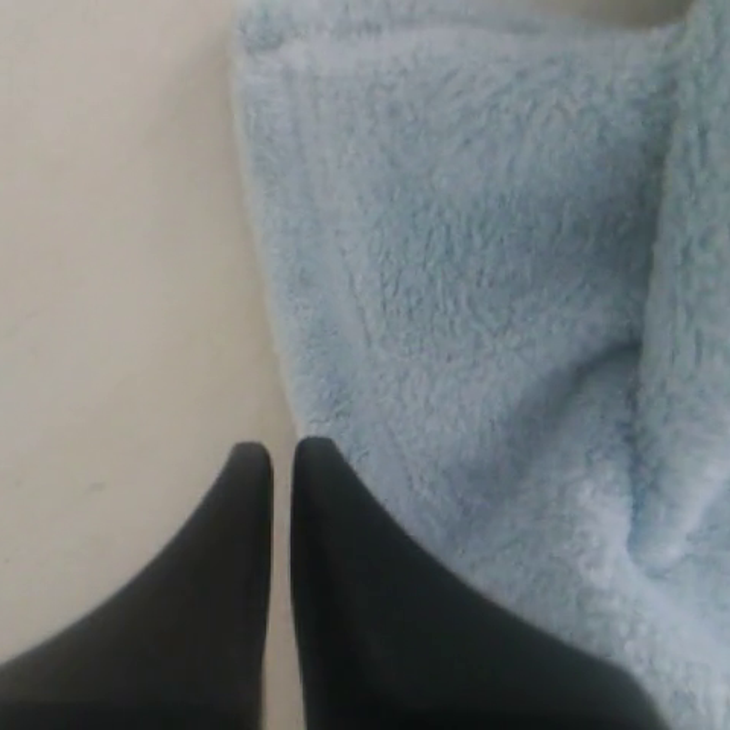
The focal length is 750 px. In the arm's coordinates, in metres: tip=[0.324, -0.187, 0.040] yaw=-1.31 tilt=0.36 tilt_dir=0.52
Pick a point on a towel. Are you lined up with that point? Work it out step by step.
Towel: pixel (511, 198)
Spot straight below the gripper: (307, 472)
Gap right in the picture ~ 0.042 m
Gap up in the picture ~ 0.058 m
Picture right, in the arm's axes = (cos(yaw), sin(yaw)) = (cos(-1.31), sin(-1.31)) = (0.258, -0.966)
Picture up, in the arm's axes = (-sin(yaw), cos(yaw)) = (0.966, 0.258)
Move = gap right * picture right + gap up * picture up = 0.042 * (0.258, -0.966) + 0.058 * (0.966, 0.258) = (0.067, -0.026) m
New position = tip + move = (0.324, -0.187) + (0.067, -0.026) = (0.391, -0.213) m
Length of the move = sqrt(0.067**2 + (-0.026)**2) = 0.072 m
Lined up (within 0.02 m)? 0.072 >= 0.02, so no
